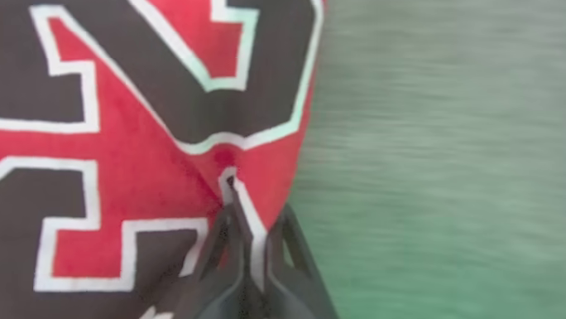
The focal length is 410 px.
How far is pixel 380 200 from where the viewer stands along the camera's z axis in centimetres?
10.1

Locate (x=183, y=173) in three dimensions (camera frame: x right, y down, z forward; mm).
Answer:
(-24, 3, 96)

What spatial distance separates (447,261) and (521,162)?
29 mm

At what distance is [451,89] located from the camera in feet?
0.331

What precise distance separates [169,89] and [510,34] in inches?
3.23

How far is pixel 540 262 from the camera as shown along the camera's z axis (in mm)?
100

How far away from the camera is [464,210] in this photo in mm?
100

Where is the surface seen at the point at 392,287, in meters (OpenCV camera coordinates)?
(0.026, 0.030, 0.101)

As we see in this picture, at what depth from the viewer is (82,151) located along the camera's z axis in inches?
3.69

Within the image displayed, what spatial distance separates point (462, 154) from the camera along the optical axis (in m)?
0.101

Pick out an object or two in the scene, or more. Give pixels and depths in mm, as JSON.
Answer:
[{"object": "green tint", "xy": [444, 310], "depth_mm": 101}]

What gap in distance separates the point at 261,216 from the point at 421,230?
0.131 ft

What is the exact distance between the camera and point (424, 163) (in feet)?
0.330

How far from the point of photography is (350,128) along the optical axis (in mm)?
101

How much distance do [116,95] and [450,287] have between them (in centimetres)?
9.1
